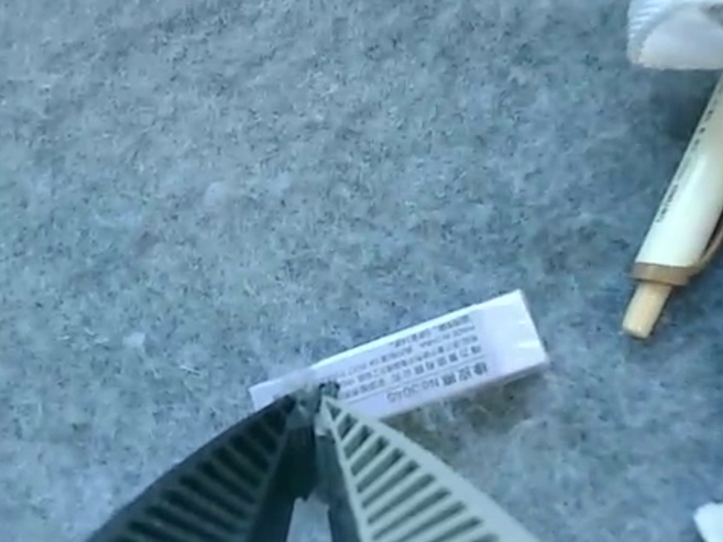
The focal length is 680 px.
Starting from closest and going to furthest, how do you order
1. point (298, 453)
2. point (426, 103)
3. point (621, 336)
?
point (298, 453)
point (621, 336)
point (426, 103)

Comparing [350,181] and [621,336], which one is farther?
[350,181]

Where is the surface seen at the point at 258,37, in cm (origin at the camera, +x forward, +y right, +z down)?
(17.7, -2.6, -5.9)

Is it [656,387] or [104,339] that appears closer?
[656,387]

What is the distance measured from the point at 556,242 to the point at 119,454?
0.375ft

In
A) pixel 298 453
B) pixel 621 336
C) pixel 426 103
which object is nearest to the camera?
pixel 298 453

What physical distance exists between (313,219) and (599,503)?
8.7 centimetres

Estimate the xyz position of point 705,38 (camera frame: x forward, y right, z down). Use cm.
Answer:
(12.5, 6.1, -4.1)

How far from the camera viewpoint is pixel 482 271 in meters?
0.15

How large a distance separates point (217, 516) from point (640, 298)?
0.09 meters

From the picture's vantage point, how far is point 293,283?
0.531ft

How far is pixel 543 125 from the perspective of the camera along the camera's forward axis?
0.15 meters

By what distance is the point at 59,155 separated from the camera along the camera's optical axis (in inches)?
7.35

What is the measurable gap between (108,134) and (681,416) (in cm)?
15.3

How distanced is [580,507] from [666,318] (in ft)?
0.14

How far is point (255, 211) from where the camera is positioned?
16.8 cm

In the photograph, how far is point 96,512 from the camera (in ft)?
0.54

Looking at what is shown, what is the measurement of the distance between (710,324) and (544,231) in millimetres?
37

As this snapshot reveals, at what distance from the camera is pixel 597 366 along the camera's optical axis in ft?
0.46

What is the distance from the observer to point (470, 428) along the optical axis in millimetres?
145

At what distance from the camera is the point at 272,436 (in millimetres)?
116

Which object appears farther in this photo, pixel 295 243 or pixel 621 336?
pixel 295 243

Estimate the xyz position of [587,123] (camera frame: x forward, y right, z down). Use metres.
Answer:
(0.151, 0.048, -0.032)
